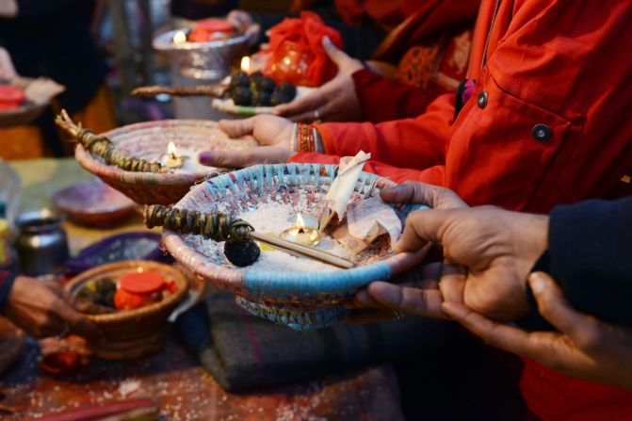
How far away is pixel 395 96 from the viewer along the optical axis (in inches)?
63.3

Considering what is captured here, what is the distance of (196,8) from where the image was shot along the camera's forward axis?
3.12 metres

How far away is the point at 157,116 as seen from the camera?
146 inches

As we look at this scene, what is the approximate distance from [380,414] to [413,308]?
78cm

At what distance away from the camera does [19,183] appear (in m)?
2.33

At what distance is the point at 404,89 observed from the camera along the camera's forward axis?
1627 mm

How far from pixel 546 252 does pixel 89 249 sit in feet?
5.48

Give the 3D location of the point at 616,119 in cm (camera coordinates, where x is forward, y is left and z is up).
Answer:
(80, -41, 13)

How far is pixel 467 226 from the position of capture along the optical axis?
2.36 feet

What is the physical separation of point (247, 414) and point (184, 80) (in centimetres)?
131

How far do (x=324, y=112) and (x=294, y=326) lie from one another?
834 millimetres

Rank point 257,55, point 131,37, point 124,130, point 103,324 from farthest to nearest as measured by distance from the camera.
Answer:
1. point 131,37
2. point 257,55
3. point 103,324
4. point 124,130

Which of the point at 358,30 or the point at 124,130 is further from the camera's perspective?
the point at 358,30

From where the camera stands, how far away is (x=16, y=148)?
3.36m

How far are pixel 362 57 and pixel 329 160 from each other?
108 cm

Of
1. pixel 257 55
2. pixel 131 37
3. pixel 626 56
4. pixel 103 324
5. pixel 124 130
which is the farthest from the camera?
pixel 131 37

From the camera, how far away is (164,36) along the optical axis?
2033mm

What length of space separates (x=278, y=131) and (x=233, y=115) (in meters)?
0.24

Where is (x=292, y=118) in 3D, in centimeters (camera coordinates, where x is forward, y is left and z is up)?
(145, 6, 23)

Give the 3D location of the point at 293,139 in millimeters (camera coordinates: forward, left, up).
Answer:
(1224, 48, 149)

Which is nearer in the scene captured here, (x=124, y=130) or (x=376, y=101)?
(x=124, y=130)

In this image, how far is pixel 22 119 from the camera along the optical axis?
187 cm

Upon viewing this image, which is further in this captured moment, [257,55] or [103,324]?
[257,55]
